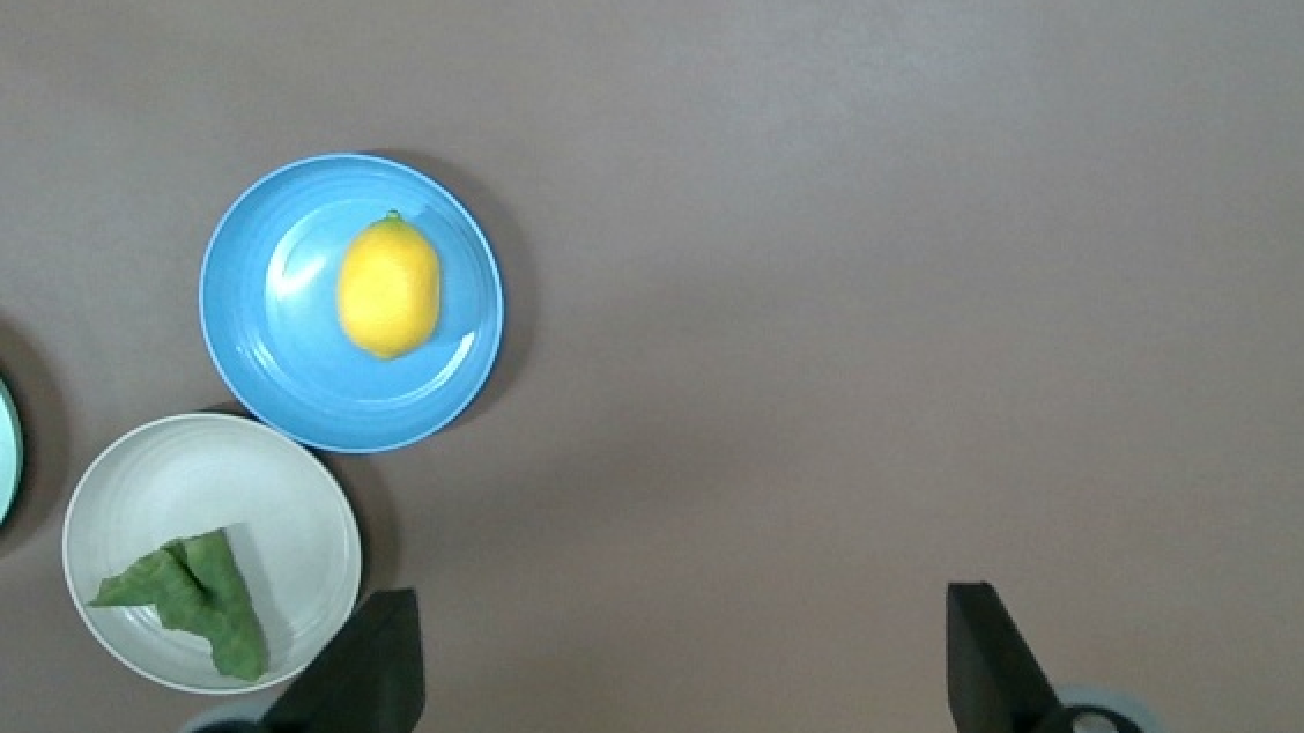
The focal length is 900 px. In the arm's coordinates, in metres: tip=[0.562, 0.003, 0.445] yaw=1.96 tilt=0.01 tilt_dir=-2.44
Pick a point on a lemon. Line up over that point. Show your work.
Lemon: pixel (387, 292)
Going straight down, the gripper lands at: (725, 291)
Gap right in the image ~ -0.205 m
Gap up in the image ~ 0.012 m
Image right, in the arm's axes = (cos(yaw), sin(yaw)) = (cos(1.96), sin(1.96)) = (-0.379, 0.925)
Image up, in the arm's axes = (-sin(yaw), cos(yaw)) = (-0.925, -0.379)
Move = gap right * image right + gap up * image up = -0.205 * (-0.379, 0.925) + 0.012 * (-0.925, -0.379) = (0.067, -0.194) m
Goal = tip + move = (0.562, 0.003) + (0.067, -0.194) = (0.629, -0.191) m
Distance to move = sqrt(0.067**2 + (-0.194)**2) = 0.205 m
Lined up before the move (within 0.02 m)? 0.205 >= 0.02, so no
